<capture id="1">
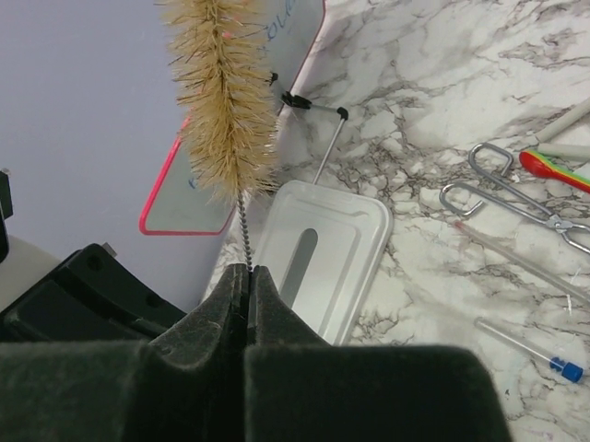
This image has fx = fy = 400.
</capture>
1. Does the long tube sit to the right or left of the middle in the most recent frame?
right
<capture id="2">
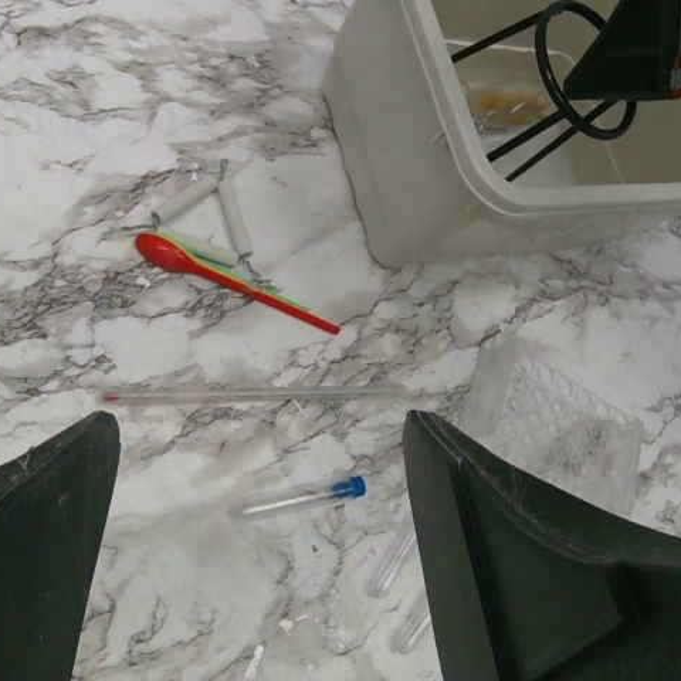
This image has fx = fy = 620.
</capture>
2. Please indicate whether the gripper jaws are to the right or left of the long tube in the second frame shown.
right
